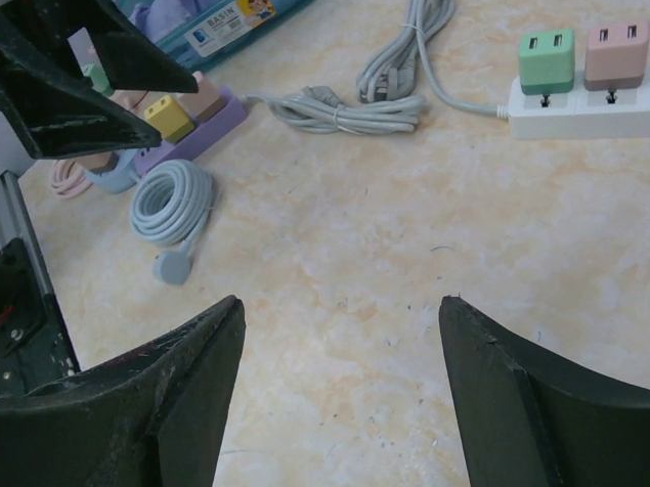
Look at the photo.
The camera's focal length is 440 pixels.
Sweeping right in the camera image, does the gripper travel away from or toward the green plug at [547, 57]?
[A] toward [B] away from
A
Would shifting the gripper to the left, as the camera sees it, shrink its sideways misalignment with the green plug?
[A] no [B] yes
A
